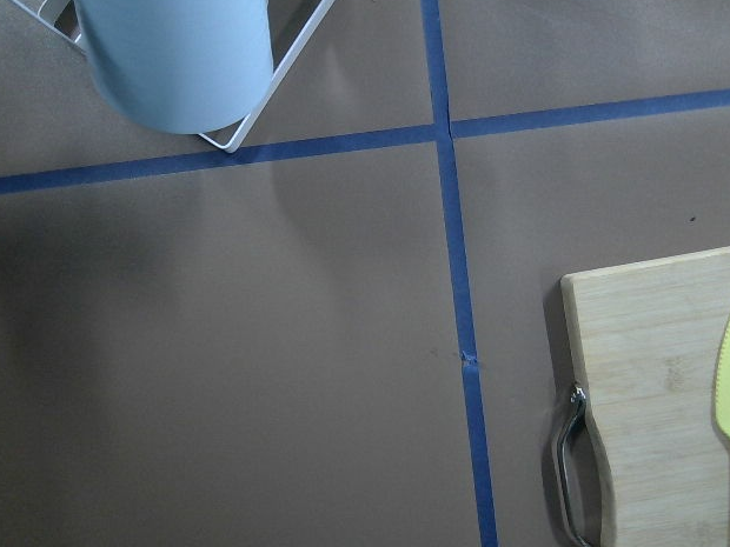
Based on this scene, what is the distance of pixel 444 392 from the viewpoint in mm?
314

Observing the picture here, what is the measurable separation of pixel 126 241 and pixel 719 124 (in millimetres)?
344

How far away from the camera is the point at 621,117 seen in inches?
12.21

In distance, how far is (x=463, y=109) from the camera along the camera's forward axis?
1.019 feet

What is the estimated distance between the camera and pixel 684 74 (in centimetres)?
30.9

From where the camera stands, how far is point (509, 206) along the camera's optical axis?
0.312 metres

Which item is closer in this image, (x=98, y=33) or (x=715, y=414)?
(x=98, y=33)

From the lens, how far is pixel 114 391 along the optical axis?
12.34 inches

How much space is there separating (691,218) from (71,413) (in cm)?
37.2

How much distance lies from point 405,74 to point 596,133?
0.113 metres

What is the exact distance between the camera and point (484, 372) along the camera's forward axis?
0.313m

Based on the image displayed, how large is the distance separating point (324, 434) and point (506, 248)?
149 millimetres

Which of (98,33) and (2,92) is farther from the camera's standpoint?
(2,92)

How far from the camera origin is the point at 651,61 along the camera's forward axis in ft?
1.015

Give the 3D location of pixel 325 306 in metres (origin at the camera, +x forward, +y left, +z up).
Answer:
(0.313, 0.023, -0.019)

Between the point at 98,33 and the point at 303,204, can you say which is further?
the point at 303,204

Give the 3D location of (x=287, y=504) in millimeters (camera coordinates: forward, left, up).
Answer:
(315, 44, -133)

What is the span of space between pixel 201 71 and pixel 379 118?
0.133 meters

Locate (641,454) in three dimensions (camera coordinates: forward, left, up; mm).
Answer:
(298, -151, -99)

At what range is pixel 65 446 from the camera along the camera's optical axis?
0.314 meters

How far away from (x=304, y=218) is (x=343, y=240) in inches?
1.01
